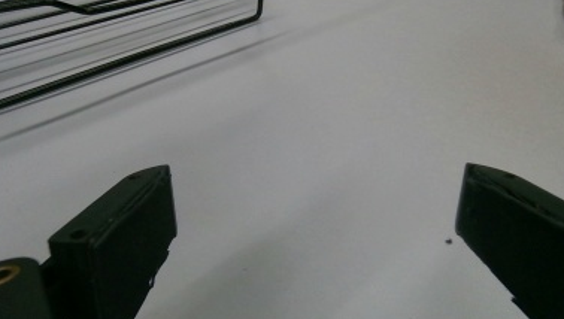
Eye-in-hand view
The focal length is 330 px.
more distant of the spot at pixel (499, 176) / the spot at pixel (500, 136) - the spot at pixel (500, 136)
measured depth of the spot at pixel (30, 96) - 19 cm
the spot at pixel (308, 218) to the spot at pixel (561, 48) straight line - 28 cm
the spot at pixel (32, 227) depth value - 14 cm
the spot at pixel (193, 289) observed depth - 13 cm
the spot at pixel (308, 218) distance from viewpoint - 16 cm
